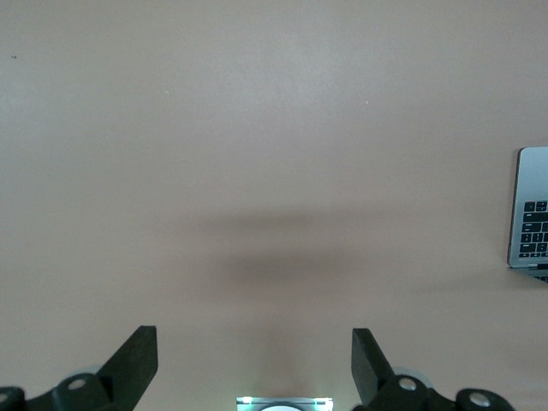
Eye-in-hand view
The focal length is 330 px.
Along the viewing direction, how far away is the point at [46, 322]?
=> ~0.643 m.
what's the real distance the point at [50, 313] to the point at [353, 305]
=> ~0.583 m.
I'm wondering how far the point at [494, 186] is from the point at [102, 100].
=> ~0.676 m.
Tell me how far into the scene the point at [353, 305] sits, measured from the camera.
=> ~0.612 m.
From the camera, how far is the point at [102, 100]?
=> ~0.550 m.
Checking: how far is the point at [50, 313] from my camera right now?
=> ~0.639 m.
What's the distance to the point at [494, 186] from the camera position?
=> ~0.558 m.
